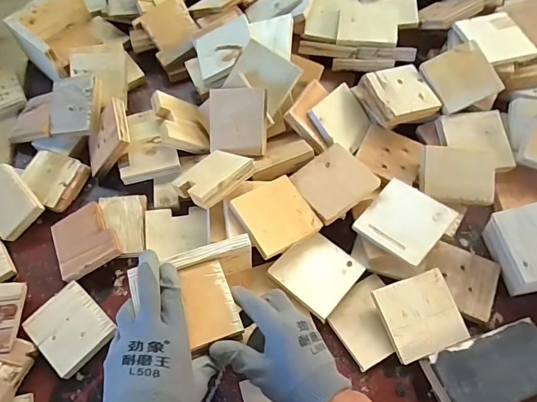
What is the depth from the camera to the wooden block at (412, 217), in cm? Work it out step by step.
Edge pixels: (371, 202), (439, 240)
Physical size across the view ≈ 9.8 cm
Size in pixels = √((439 - 371)² + (240 - 202)²) = 78 px
Focal length ≈ 400 px
Distance = focal length · physical size / size in pixels = 400 · 9.8 / 78 = 50.3 cm
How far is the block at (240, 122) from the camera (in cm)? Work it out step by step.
Edge pixels: (240, 87), (240, 155)
Physical size across the view ≈ 9.6 cm
Size in pixels = 155 - 87 = 68 px
Distance = focal length · physical size / size in pixels = 400 · 9.6 / 68 = 56.5 cm
